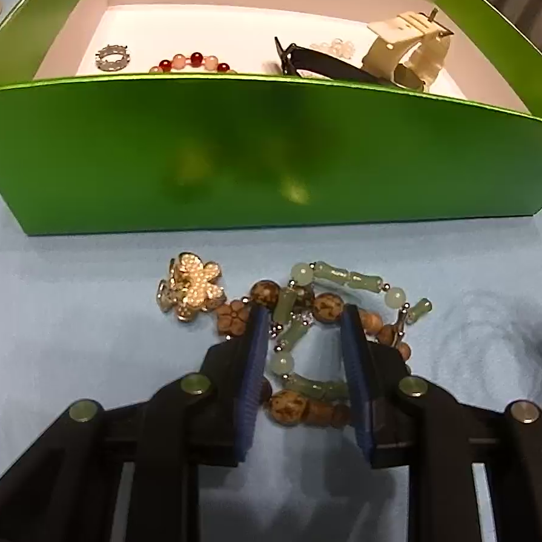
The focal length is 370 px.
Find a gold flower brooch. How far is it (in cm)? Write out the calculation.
Pixel: (189, 288)
Edge pixels: (167, 276), (222, 303)
Span in pixels = √((222 − 167)² + (303 − 276)²) = 61 px
Actual span ≈ 2.1 cm
Distance = focal length × actual span ÷ span in pixels = 370 × 2.1 ÷ 61 = 12.7 cm
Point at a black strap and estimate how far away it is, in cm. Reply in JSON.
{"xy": [319, 63], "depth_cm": 19.9}
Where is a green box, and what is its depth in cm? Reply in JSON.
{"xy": [240, 152], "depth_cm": 11.0}
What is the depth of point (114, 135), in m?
0.093
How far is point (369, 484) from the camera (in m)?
0.104
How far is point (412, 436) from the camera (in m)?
0.066
